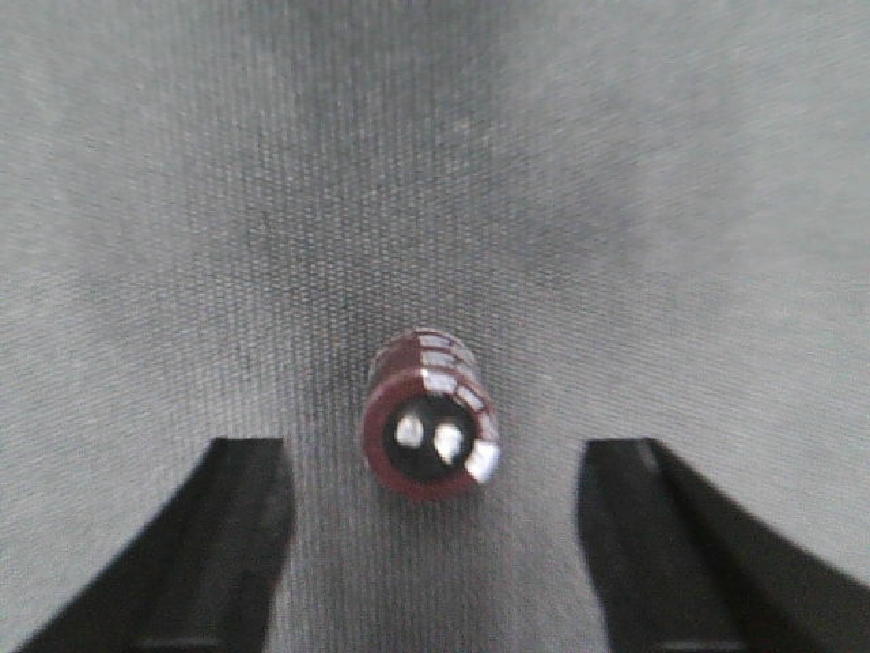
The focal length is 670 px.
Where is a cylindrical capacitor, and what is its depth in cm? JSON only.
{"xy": [430, 436], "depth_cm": 12.2}
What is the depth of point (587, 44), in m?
0.16
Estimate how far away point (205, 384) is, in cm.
17.0
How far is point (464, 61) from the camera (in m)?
0.16
